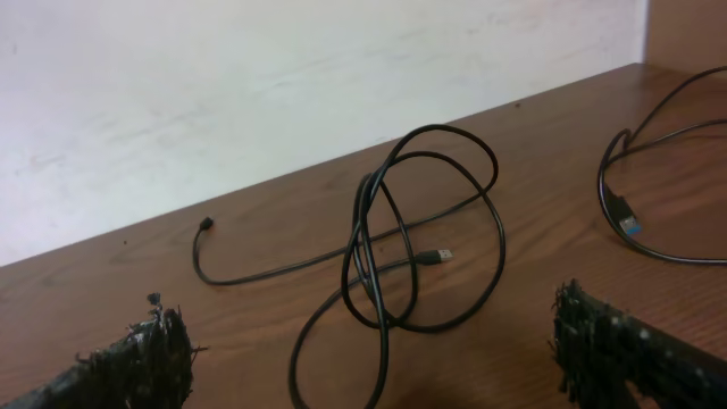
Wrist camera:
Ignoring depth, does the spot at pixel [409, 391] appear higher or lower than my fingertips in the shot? Lower.
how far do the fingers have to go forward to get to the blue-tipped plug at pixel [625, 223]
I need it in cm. 21.4 centimeters.
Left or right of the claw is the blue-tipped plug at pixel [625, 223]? Right.
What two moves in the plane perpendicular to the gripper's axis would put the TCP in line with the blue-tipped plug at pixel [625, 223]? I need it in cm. Right: 23.1 centimeters, down: 7.8 centimeters.
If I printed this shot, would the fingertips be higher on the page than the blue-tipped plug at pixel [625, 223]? No.
